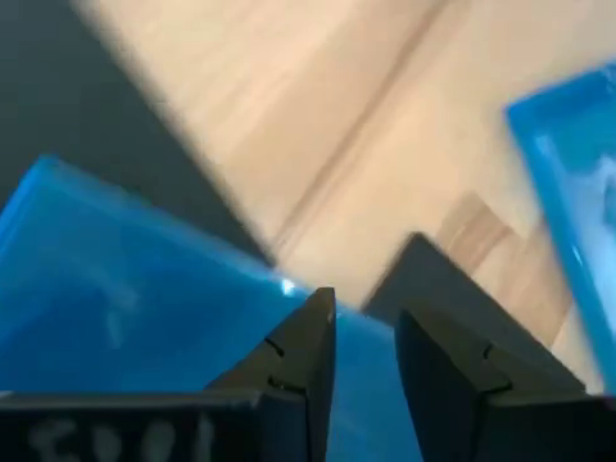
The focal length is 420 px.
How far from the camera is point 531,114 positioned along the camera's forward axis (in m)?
0.200

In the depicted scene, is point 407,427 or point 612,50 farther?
point 612,50

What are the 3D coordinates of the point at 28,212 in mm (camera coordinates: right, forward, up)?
(-86, 131, 6)

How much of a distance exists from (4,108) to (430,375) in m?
0.143

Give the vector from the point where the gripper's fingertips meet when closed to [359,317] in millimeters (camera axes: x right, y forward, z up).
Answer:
(5, 57, -15)

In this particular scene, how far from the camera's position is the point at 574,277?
205 millimetres

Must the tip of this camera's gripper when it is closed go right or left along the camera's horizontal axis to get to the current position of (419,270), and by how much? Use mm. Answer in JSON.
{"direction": "right", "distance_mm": 32}

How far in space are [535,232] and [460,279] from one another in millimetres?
51

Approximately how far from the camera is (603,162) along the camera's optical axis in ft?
0.694

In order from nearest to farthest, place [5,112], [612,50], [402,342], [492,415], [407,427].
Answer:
[492,415] < [402,342] < [5,112] < [407,427] < [612,50]

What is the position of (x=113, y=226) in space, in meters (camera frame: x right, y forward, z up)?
(-0.063, 0.139, 0.001)

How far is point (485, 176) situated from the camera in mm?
190

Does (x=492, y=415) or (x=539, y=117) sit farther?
(x=539, y=117)

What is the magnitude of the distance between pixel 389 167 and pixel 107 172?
4.18 inches

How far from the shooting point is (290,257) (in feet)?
0.519

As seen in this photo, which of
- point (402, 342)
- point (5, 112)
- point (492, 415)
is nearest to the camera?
point (492, 415)

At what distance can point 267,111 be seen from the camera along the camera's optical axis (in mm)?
158

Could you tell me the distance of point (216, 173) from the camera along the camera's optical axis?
0.151 metres

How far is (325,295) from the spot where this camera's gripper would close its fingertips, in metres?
0.015

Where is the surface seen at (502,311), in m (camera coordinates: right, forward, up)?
(0.091, 0.190, -0.038)

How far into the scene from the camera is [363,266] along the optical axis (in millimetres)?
168

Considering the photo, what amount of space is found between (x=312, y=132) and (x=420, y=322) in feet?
0.333

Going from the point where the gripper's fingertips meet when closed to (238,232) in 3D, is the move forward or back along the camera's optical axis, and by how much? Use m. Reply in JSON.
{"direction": "forward", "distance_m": 0.043}

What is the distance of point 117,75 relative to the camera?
0.142 meters

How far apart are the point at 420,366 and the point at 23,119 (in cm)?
13.6

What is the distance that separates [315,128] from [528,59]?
0.124 m
